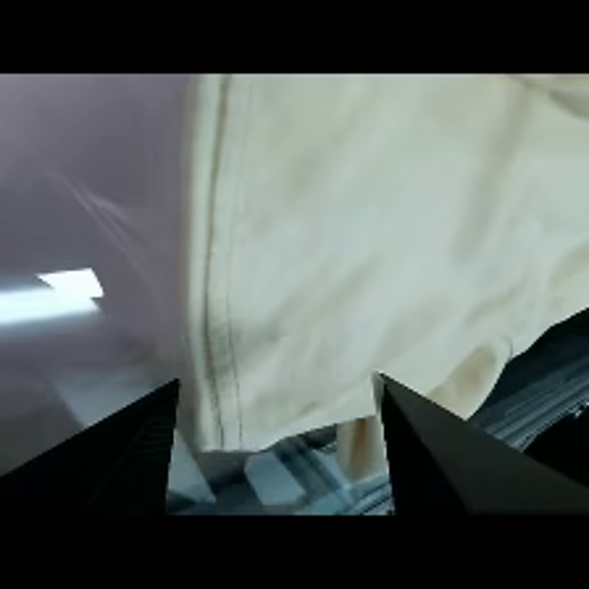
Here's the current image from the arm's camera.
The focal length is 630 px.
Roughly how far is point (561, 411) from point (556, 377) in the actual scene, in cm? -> I get 13.5cm.
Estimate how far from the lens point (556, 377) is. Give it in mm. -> Depth: 620mm.
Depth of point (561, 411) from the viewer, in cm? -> Roughly 73.1cm from the viewpoint.
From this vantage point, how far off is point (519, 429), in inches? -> Close to 26.2in.
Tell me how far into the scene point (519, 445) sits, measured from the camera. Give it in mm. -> Point (519, 445) sits about 674mm away.
